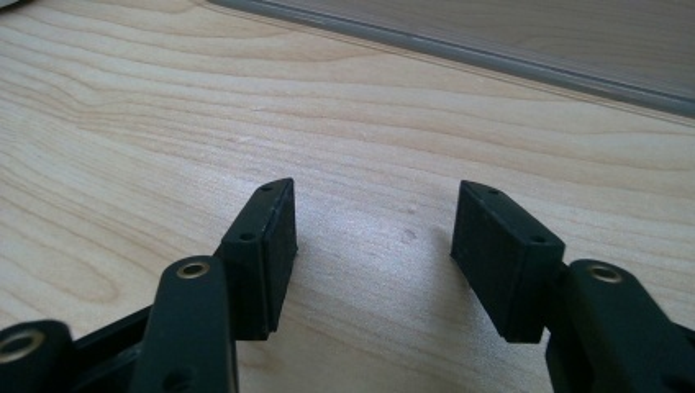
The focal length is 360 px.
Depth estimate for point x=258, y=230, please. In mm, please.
71
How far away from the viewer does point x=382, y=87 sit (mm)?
143
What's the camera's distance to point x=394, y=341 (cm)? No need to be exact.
10
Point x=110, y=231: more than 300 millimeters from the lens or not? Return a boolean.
false
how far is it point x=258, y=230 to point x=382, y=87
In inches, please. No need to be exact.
4
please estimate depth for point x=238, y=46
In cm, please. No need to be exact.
16
